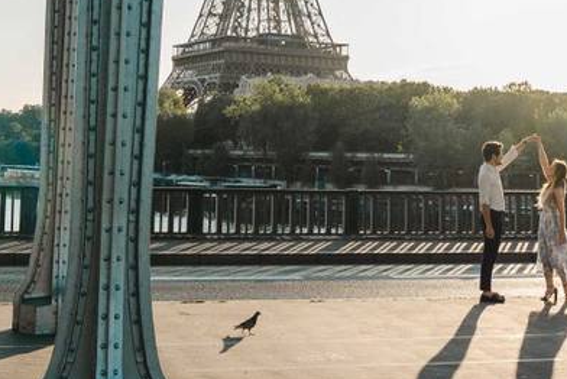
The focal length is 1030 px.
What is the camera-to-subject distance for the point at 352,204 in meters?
19.1

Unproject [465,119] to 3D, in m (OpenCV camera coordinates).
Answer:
(13.63, -5.28, 77.41)

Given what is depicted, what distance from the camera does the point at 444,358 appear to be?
7.53 meters

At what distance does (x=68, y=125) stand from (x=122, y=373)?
359cm

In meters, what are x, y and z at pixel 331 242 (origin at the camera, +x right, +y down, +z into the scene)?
(0.85, 0.91, 18.23)

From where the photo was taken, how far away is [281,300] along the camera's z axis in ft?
36.0

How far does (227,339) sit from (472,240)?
11.4m

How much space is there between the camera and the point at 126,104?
4.66 metres

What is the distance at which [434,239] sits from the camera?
19.0m

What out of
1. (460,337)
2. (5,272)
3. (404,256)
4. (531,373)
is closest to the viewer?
(531,373)

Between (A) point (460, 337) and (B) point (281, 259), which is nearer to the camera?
(A) point (460, 337)

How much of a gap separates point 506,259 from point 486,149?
21.1 feet

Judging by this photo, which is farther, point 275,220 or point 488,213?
point 275,220

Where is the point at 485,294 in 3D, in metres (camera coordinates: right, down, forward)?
(2.10, 1.08, 10.87)

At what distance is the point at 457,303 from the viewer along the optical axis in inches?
419

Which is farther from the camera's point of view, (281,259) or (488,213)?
(281,259)

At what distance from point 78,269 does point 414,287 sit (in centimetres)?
877

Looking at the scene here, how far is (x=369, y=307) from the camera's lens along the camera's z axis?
33.5ft

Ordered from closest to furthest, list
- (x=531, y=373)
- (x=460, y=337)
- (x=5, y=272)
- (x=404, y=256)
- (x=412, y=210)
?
(x=531, y=373) < (x=460, y=337) < (x=5, y=272) < (x=404, y=256) < (x=412, y=210)

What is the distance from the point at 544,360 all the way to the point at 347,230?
11.6 meters

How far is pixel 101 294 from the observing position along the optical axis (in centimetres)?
471

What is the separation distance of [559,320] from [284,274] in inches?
211

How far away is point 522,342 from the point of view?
27.2 ft
